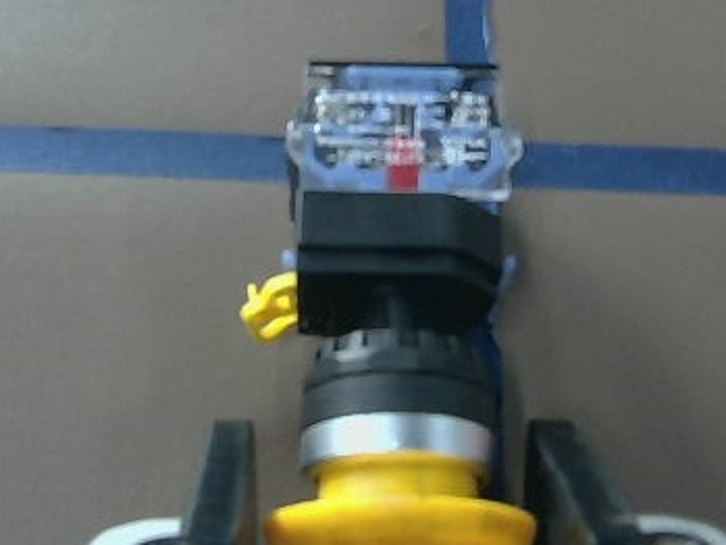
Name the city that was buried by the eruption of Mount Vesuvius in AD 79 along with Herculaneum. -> Pompeii
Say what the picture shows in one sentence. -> It shows a yellow-headed push-button switch lying on a brown surface marked with blue tape, with gripper fingers on either side of its head.
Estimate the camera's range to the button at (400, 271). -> About 14 cm from the camera.
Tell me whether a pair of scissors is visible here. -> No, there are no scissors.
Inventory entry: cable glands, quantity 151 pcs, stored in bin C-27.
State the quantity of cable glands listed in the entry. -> 151 pcs
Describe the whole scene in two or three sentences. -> A push-button switch with a yellow mushroom-shaped head, a black body and a clear-covered block at the far end lies on a brown surface. Strips of blue tape cross the surface beneath it. Two dark gripper fingers are at the bottom, one on either side of the yellow head.
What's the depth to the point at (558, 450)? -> That's 15 cm.
